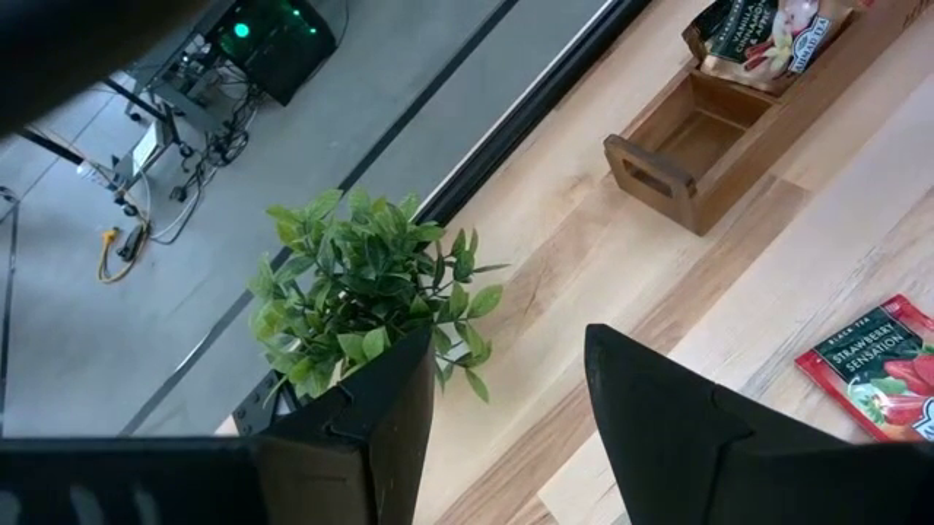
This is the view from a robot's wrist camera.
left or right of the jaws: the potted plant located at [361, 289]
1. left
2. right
1.
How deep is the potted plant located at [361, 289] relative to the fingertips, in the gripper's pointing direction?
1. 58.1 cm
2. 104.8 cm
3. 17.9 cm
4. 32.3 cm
3.
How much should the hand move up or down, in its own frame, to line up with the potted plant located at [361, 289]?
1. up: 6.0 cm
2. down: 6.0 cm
2.
